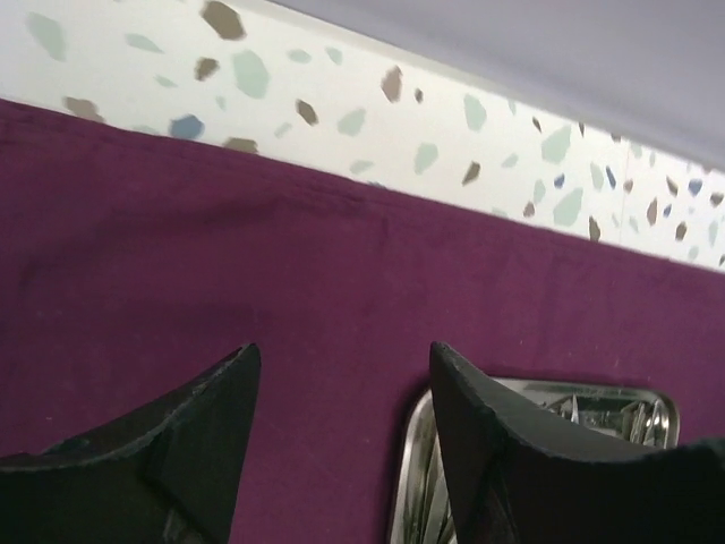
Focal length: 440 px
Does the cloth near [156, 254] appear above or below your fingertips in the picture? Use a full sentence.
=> The cloth near [156, 254] appears above the fingertips in the picture.
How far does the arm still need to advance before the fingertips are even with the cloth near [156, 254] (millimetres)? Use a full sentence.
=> Looking down the gripper's axis, the fingertips are behind the cloth by 63 mm.
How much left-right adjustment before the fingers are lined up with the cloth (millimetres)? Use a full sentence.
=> Compared with the fingertips, the cloth sits off to the side by 90 mm left.
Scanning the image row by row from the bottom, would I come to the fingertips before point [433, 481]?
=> No.
